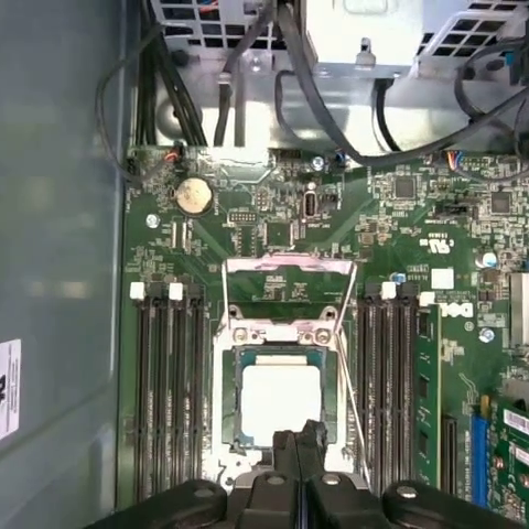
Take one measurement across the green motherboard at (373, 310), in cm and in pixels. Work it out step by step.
True size: about 17.7 cm
Endpoints: (365, 477), (381, 171)
Size in pixels = sqrt((381 - 365)^2 + (477 - 171)^2) = 306 px
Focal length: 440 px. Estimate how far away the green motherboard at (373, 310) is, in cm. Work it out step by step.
Distance = focal length * true size / size in pixels = 440 * 17.7 / 306 = 25.5 cm
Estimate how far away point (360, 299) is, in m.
0.251
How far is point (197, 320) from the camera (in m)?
0.246
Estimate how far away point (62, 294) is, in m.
0.176
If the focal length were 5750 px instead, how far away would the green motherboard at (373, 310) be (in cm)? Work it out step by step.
Distance = focal length * true size / size in pixels = 5750 * 17.7 / 306 = 332.6 cm
